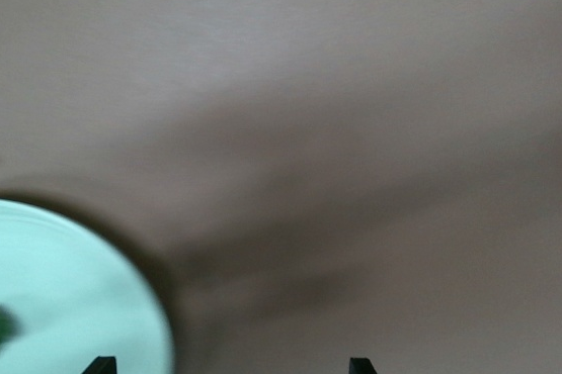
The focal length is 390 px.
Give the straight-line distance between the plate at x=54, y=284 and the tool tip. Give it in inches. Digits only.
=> 5.7
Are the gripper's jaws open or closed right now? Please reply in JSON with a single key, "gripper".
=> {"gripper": "open"}
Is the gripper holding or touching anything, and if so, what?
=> It doesn't appear to be holding anything.
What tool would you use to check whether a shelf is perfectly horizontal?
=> A spirit level
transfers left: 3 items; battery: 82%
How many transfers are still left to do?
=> There are 3 items left to transfer.
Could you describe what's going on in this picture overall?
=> A pale, mint-tinted round dish sits at the lower left on a plain greyish-brown surface, with a blurry dark green bit at the photo's left edge. Soft shadows stretch across the surface, and two small dark tips poke in from the bottom. The whole view is rather dim and blurry.
